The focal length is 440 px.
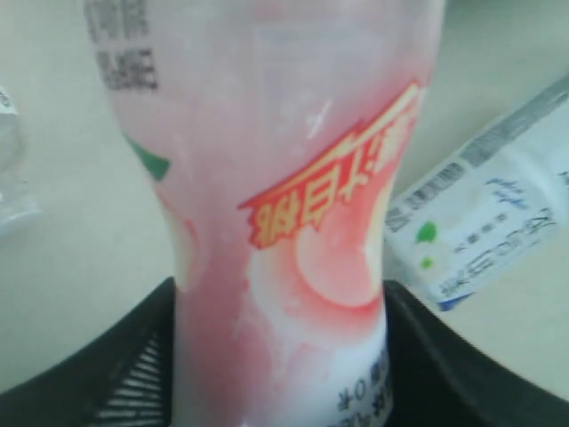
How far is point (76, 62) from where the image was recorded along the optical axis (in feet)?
0.866

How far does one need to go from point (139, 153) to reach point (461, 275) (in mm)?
192

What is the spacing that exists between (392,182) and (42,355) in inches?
9.63

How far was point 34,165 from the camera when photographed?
271 millimetres

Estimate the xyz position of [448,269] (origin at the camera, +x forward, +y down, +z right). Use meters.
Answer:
(0.208, 0.036, 0.078)

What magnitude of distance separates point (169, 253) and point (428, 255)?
0.154m

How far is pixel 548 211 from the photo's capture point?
0.202m

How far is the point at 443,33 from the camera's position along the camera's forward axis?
0.254 metres

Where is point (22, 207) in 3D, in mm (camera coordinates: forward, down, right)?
(273, 9, -161)

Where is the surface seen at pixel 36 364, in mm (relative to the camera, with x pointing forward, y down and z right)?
(282, 109, -157)

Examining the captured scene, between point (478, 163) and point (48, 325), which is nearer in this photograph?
point (478, 163)

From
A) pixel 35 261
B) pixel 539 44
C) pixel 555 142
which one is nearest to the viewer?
pixel 555 142

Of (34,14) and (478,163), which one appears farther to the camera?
(34,14)

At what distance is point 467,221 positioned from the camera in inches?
8.14

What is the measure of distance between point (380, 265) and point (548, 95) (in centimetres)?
11.6

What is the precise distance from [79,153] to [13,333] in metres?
0.123

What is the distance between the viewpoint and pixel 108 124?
267 millimetres

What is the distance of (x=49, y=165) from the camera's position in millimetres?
270

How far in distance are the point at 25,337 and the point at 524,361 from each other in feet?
1.026

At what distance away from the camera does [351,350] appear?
0.079m

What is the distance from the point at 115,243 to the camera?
0.897 ft

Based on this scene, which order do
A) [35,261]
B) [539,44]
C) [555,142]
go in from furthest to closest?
[35,261] → [539,44] → [555,142]

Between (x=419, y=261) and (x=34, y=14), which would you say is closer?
(x=419, y=261)
